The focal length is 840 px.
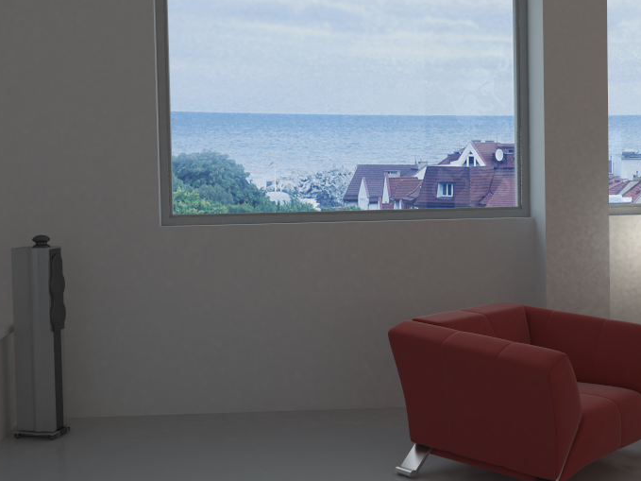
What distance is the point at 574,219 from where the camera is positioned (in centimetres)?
525

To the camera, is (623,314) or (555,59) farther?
(623,314)

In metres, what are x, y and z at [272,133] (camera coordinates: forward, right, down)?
(5.41, -0.31, -0.69)

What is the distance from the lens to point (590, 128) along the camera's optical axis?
17.1 ft

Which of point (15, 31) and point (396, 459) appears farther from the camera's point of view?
point (15, 31)

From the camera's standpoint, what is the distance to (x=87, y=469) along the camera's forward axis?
4316 mm

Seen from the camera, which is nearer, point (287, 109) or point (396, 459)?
point (396, 459)

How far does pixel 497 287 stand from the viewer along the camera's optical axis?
5441 mm

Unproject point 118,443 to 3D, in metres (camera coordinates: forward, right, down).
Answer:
(4.75, -1.15, 1.15)

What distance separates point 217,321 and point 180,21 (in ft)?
6.37

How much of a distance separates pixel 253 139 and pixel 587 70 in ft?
6.98

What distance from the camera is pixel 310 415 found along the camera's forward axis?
529cm

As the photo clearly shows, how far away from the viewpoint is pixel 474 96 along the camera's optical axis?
5486mm

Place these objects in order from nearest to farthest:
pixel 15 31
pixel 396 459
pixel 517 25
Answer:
pixel 396 459 < pixel 15 31 < pixel 517 25

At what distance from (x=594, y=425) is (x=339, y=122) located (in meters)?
2.51

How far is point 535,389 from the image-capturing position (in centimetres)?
368

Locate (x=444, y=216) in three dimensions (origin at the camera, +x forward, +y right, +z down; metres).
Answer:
(5.49, 0.81, -0.16)

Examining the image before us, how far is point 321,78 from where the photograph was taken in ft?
17.7

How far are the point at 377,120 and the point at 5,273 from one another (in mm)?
2566

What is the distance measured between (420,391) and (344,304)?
1.29 metres

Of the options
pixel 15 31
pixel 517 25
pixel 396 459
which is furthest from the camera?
pixel 517 25

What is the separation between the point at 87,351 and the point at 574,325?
2942 mm

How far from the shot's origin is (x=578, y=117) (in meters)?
5.21
